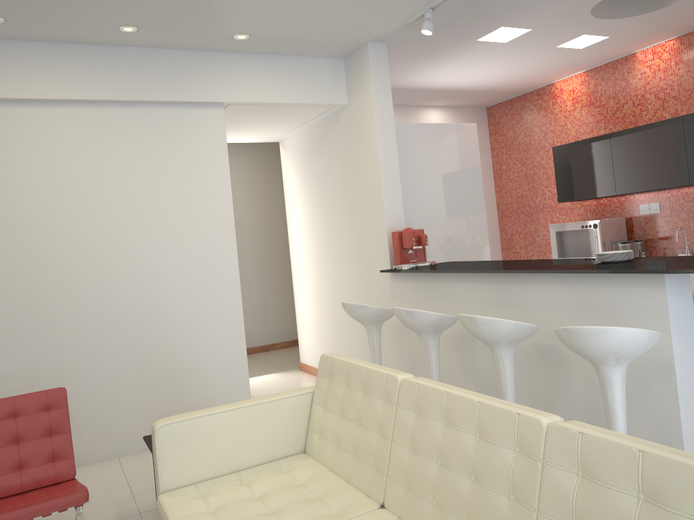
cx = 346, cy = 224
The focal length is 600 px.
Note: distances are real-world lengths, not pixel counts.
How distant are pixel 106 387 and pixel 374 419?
9.51 feet

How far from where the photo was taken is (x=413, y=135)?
5.56 metres

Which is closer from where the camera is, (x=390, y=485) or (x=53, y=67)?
(x=390, y=485)

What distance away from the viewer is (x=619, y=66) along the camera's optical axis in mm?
6558

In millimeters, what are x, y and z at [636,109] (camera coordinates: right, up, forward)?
(3094, 1235, 6421)

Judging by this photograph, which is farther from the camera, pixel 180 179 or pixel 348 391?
pixel 180 179

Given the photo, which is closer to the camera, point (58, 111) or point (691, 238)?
point (58, 111)

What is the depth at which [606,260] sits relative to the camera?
3526 millimetres

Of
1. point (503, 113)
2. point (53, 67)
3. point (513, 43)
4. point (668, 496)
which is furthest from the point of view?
point (503, 113)

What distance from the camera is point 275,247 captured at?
29.3ft

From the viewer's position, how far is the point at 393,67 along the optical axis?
20.0ft

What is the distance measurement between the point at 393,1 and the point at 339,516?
137 inches

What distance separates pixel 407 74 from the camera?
21.0ft

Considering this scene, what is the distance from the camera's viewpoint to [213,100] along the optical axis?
16.5ft

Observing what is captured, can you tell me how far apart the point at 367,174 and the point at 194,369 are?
222 centimetres

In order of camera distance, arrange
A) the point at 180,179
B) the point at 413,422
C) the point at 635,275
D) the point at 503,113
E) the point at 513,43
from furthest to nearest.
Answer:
the point at 503,113
the point at 513,43
the point at 180,179
the point at 635,275
the point at 413,422

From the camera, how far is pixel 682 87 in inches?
234

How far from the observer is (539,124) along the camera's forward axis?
7.67 meters

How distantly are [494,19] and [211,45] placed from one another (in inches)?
92.4

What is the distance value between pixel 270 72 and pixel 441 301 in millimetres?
2489

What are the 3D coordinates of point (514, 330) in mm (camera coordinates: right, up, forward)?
(898, -571, 3224)

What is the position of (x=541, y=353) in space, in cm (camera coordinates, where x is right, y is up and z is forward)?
(118, -78, 364)

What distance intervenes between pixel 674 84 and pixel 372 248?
351 centimetres
